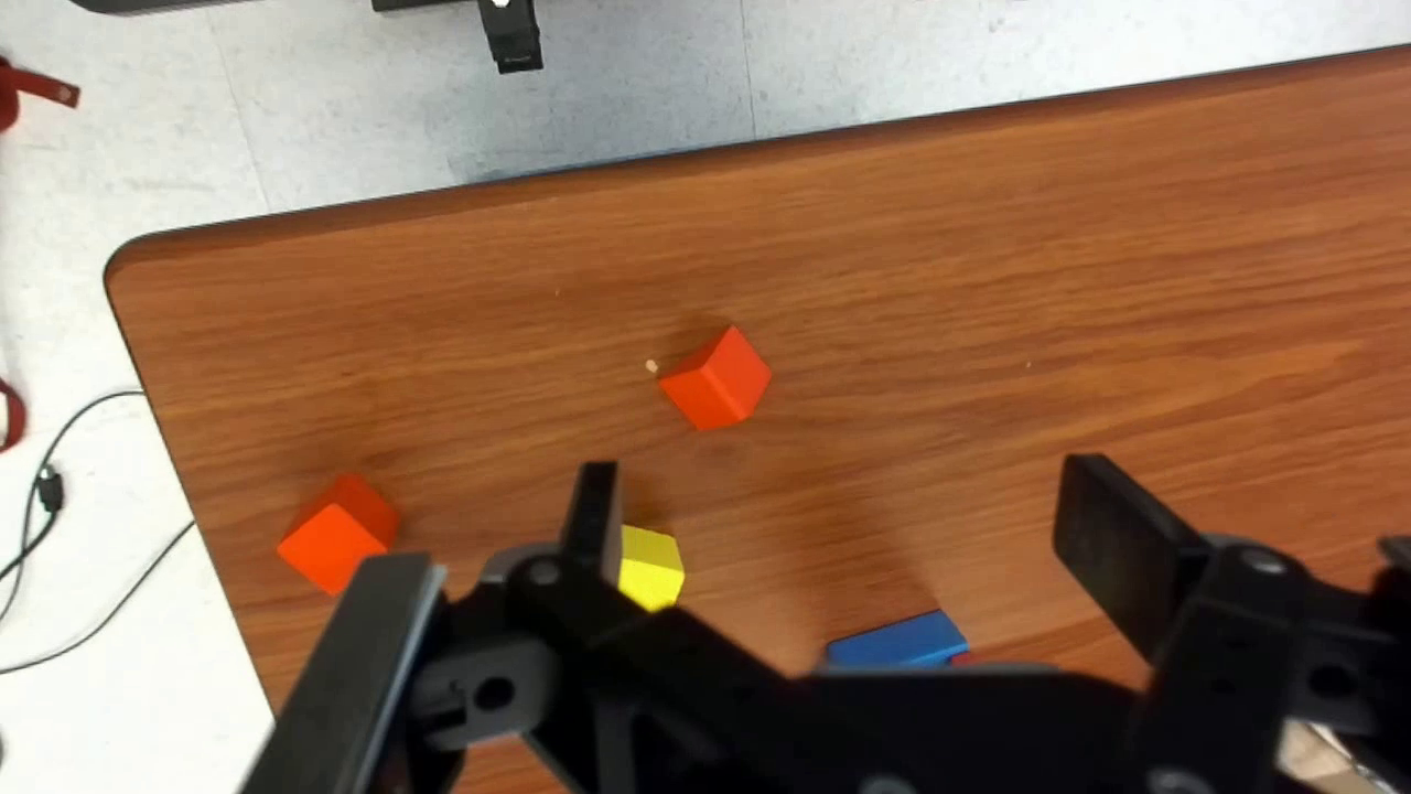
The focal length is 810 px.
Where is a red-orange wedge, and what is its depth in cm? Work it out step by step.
Pixel: (717, 379)
Edge pixels: (678, 408), (761, 357)
Size in pixels = √((761 − 678)² + (408 − 357)²) = 97 px
Actual size ≈ 3.9 cm
Distance = focal length × actual size ÷ size in pixels = 810 × 3.9 ÷ 97 = 32.6 cm
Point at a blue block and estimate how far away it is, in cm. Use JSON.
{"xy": [898, 641], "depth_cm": 38.2}
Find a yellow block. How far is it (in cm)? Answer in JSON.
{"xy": [654, 568], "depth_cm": 32.5}
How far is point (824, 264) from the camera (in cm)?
32.0
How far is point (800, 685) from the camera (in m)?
0.085
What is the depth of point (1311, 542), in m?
0.420
